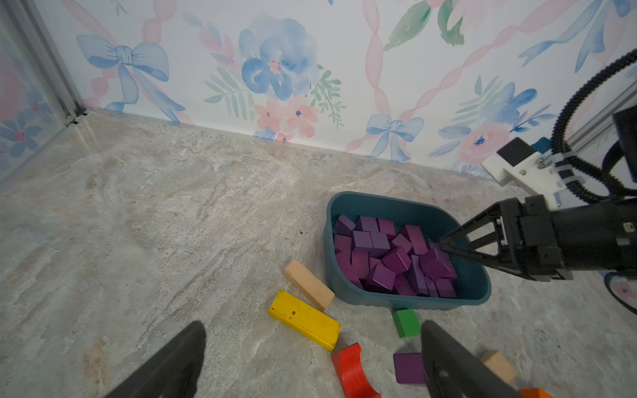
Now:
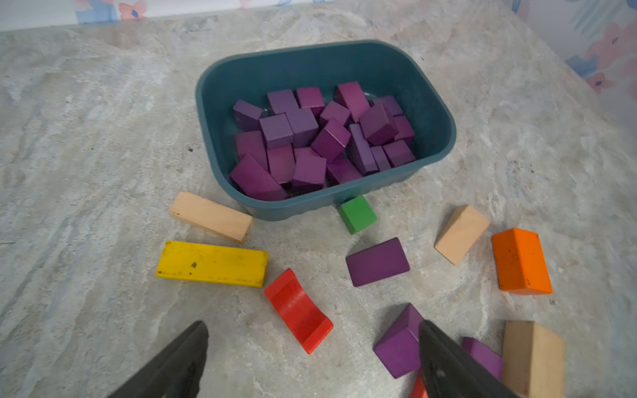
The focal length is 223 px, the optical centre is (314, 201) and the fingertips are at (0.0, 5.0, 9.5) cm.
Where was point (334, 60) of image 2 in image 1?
[408, 210]
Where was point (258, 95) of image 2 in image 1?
[354, 214]
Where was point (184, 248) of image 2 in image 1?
[289, 298]
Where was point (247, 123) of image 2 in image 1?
[342, 230]
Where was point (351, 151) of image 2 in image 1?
[410, 273]
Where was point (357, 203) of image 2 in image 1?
[408, 314]
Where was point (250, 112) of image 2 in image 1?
[348, 224]
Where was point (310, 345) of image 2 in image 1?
out of view
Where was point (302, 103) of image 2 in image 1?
[381, 229]
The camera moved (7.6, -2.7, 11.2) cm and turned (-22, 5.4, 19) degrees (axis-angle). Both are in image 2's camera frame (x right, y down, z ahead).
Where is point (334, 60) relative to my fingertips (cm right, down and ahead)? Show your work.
Same point in image 1: (408, 210)
Lens distortion: small
With the camera's turn undone = (408, 210) rotated by (22, -5.4, -19) degrees = (374, 94)
Parallax in x = 374 - 334 = 40 px
Pixels from centre = 374 - 314 = 60 px
Depth = (focal length * move right - pixels from centre * move ahead) / parallax = (223 * 7.6 - 60 * 11.2) / 40 = (1694.8 - 672) / 40 = 1022.8 / 40 = 25.6 cm
Right of the camera ≈ 2.4 cm
Down from the camera ≈ -15.3 cm
From the fingertips = (right, down, depth) - fingertips = (2.4, -15.3, 25.6) - (0.0, 5.0, 9.5) = (2.4, -20.3, 16.1) cm
Is that point where the fingertips would close? no
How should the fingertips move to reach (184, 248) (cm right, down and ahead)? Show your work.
Same point in image 1: (289, 298)
Lens distortion: small
With the camera's turn undone = (289, 298) rotated by (22, -5.4, -19) degrees = (288, 215)
Parallax in x = 288 - 184 = 104 px
Pixels from centre = 288 - 314 = -26 px
Depth = (focal length * move right - pixels from centre * move ahead) / parallax = (223 * 7.6 - (-26) * 11.2) / 104 = (1694.8 - (-291.2)) / 104 = 1986 / 104 = 19.1 cm
Right of the camera ≈ -11.1 cm
Down from the camera ≈ 3.7 cm
From the fingertips = (right, down, depth) - fingertips = (-11.1, 3.7, 19.1) - (0.0, 5.0, 9.5) = (-11.1, -1.3, 9.6) cm
Is that point where the fingertips would close? no
